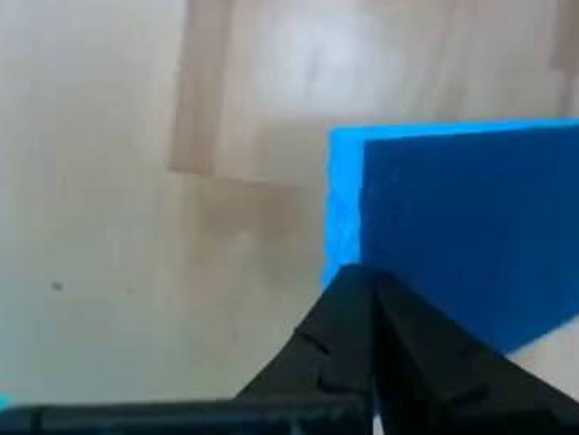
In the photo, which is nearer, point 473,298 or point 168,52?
point 473,298

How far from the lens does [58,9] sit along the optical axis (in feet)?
0.548

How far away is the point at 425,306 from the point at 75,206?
13.1 centimetres

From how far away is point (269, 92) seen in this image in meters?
0.172

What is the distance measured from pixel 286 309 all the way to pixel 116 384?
0.204ft

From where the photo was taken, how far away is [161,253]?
0.187 m

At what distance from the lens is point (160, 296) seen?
0.620ft

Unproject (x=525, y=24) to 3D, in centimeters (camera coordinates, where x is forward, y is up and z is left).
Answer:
(16.5, 6.2, -7.6)

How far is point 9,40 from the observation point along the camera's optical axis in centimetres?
16.7

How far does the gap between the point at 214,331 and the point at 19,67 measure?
0.348ft

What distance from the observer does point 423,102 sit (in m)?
0.169

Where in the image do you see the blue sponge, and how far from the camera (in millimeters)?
[480, 228], 127 millimeters

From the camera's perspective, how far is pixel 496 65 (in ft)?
0.552

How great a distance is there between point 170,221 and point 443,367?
0.133 meters

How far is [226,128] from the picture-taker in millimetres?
179

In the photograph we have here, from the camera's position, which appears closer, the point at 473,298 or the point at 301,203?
the point at 473,298

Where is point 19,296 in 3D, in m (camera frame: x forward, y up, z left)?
(0.179, -0.025, 0.087)
